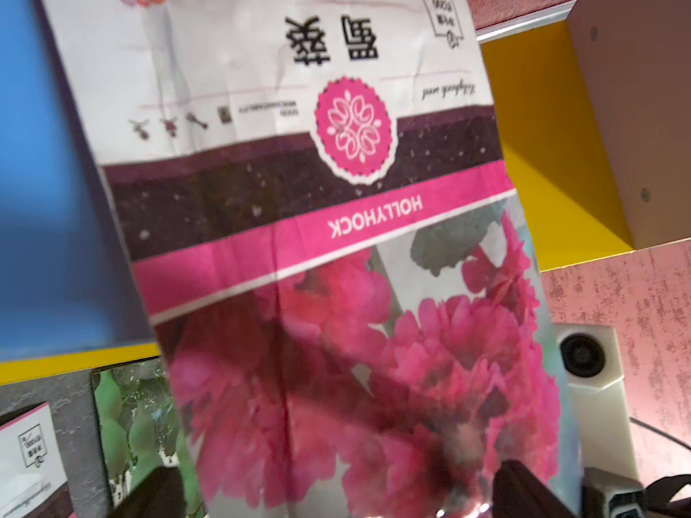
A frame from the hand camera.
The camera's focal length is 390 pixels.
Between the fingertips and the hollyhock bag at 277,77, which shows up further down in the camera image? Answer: the fingertips
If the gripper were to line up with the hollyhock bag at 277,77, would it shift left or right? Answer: left
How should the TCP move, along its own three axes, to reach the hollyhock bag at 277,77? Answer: left by 1.4 centimetres, up by 8.3 centimetres, forward by 3.4 centimetres
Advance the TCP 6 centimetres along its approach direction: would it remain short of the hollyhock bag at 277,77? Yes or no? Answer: no
